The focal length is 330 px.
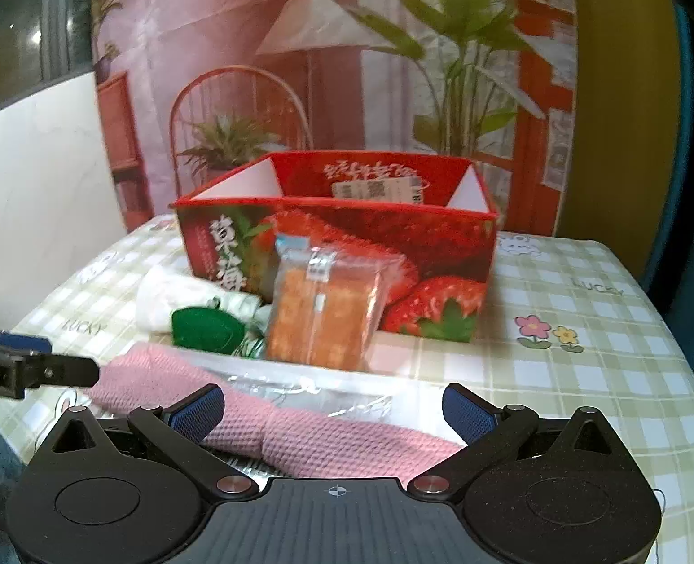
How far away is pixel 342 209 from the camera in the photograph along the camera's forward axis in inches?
10.57

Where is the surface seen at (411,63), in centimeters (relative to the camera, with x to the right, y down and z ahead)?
(12.0, -39.7, 50.9)

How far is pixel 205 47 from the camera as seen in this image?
595 millimetres

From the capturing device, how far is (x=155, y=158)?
814 millimetres

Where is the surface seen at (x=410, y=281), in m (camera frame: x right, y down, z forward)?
(0.054, 0.000, 0.287)

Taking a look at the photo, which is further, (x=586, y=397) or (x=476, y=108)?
(x=476, y=108)

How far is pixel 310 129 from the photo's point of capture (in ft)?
2.111

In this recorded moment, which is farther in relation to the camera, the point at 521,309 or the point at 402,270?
the point at 521,309

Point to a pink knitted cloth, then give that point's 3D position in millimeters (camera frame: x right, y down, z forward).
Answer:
(304,434), at (-24, 87, 179)

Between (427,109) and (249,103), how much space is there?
1.251ft

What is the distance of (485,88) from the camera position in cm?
48.6

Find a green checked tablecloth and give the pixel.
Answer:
[573,352]

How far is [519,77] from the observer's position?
1.479ft

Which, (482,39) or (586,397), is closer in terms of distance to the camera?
(586,397)

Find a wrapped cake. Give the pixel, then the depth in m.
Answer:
(322, 317), 0.259 m

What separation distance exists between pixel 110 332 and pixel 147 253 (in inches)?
8.72

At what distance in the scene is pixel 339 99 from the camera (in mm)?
591

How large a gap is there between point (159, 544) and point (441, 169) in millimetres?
479

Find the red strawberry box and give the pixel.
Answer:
(439, 244)

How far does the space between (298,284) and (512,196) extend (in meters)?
0.491

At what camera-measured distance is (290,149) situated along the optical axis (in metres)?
0.683

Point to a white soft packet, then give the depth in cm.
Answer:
(169, 294), 31.1 cm
